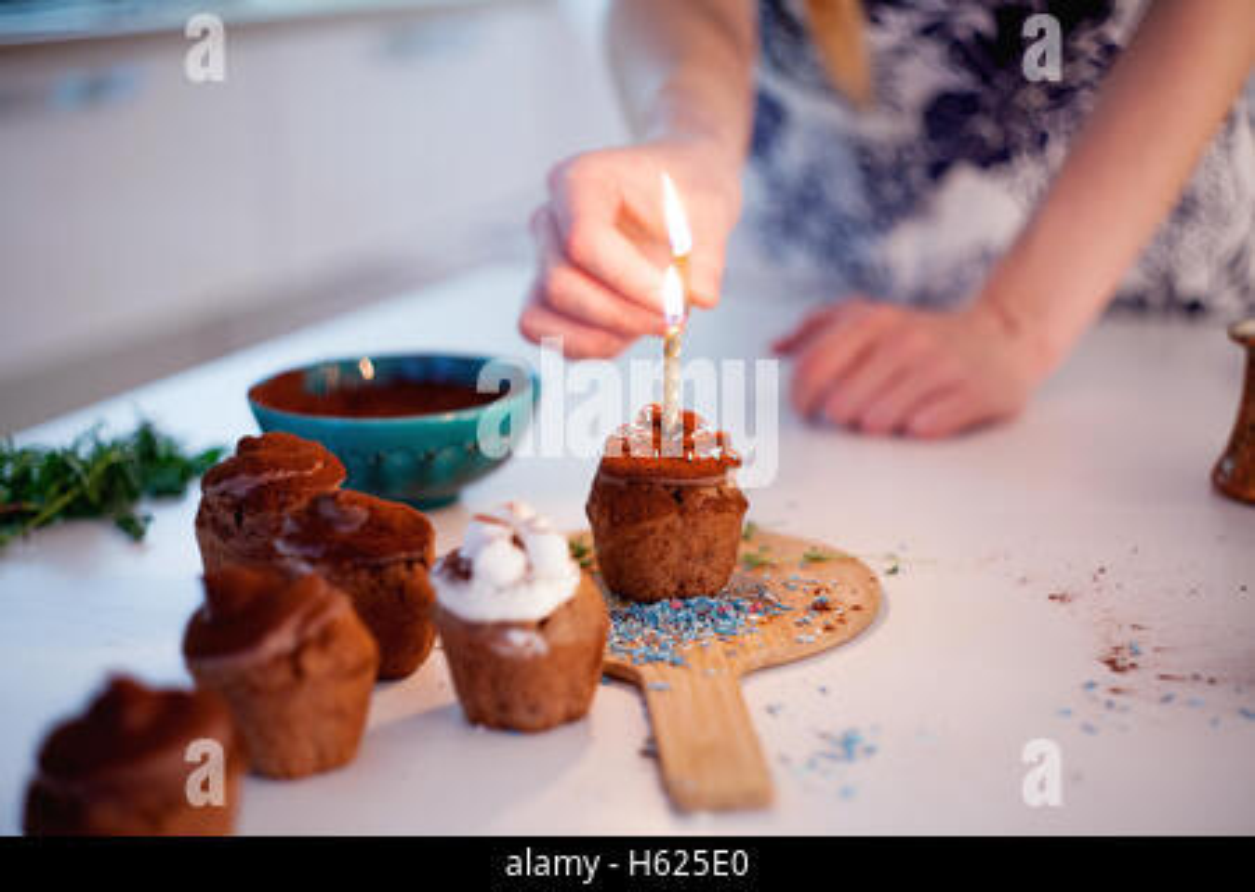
Operator: Give me a length estimate for the teal ceramic bowl at [411, 439].
Robot: It comes to about 0.116 meters.
Operator: will need to grip the wooden cutting board at [720, 664], how wide is it
Robot: roughly 0.114 meters
Operator: Depth-wise, the teal ceramic bowl at [411, 439] or the wooden cutting board at [720, 664]: which comes first?
Robot: The wooden cutting board is closer.
Operator: How far apart are the wooden cutting board at [720, 664] and the teal ceramic bowl at [411, 439] in real space, point to point?
Robot: Looks like 0.192 meters.
